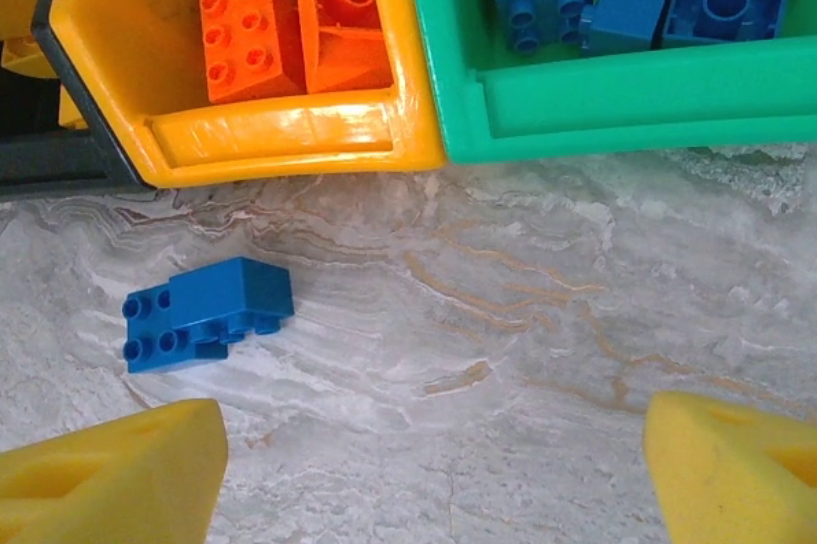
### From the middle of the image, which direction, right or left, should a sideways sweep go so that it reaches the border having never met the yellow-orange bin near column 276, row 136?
right

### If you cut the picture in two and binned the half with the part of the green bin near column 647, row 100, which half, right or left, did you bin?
right

